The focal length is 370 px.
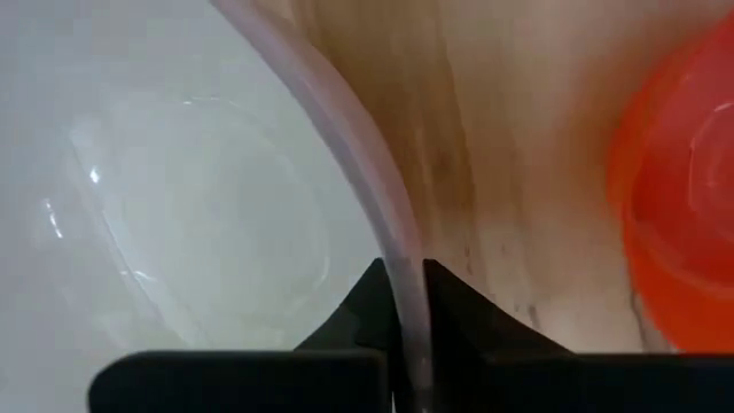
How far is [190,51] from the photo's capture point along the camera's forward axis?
14.2 cm

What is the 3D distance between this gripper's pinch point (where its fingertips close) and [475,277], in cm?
5.6

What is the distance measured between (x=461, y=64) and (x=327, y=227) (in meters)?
0.080

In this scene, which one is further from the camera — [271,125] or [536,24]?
[271,125]

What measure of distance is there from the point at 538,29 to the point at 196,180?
144 millimetres

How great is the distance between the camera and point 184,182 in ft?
0.529

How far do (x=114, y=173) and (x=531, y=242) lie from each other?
180mm

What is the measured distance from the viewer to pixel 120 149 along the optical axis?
0.526 ft

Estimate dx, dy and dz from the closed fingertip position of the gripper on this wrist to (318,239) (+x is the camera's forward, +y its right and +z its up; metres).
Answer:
(0.046, -0.031, 0.006)

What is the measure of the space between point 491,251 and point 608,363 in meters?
0.117

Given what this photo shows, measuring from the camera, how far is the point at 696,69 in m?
0.114

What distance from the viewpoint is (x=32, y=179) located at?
16.0 cm

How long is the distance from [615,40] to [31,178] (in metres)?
0.233

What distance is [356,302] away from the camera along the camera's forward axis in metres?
0.076

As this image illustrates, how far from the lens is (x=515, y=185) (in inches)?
5.48

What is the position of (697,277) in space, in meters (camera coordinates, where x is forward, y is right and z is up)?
(0.128, 0.115, -0.023)

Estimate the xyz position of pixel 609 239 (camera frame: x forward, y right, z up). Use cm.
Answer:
(13.6, 8.9, -1.1)

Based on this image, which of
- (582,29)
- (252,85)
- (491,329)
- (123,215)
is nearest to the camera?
(491,329)

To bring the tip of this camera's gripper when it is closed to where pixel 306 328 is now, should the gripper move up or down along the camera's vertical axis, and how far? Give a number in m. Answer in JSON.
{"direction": "down", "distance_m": 0.033}

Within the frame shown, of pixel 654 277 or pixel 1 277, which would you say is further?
pixel 1 277

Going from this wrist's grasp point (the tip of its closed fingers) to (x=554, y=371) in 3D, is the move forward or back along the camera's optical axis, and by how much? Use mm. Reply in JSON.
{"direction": "back", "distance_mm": 70}

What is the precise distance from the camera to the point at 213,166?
0.157 m

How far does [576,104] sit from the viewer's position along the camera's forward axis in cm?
12.6

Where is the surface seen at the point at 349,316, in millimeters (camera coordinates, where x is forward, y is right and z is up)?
(70, -4, -20)

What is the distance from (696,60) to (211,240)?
0.620ft

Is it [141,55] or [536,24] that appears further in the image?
[141,55]

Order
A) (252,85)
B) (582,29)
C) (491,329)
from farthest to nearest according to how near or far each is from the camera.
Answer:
1. (252,85)
2. (582,29)
3. (491,329)
